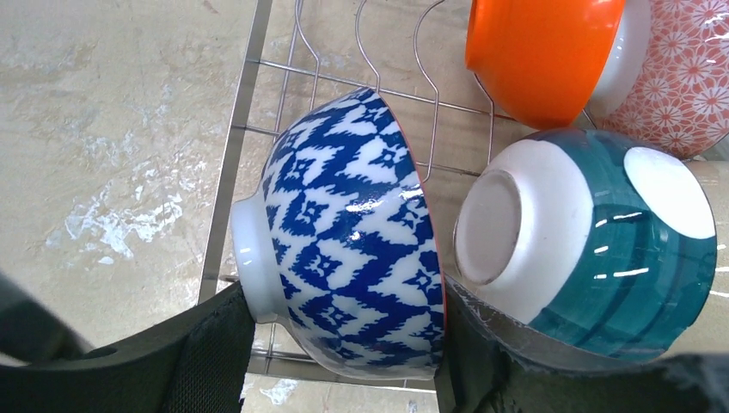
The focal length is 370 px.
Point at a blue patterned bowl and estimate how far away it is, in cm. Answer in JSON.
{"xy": [352, 249], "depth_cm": 9.8}
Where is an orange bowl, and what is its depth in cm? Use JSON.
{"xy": [542, 52], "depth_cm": 17.3}
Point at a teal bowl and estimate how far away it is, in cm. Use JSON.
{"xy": [620, 257], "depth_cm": 13.0}
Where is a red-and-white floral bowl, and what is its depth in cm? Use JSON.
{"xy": [688, 78], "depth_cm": 17.5}
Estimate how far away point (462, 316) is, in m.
0.098
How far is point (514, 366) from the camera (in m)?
0.068
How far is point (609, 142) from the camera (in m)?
0.150
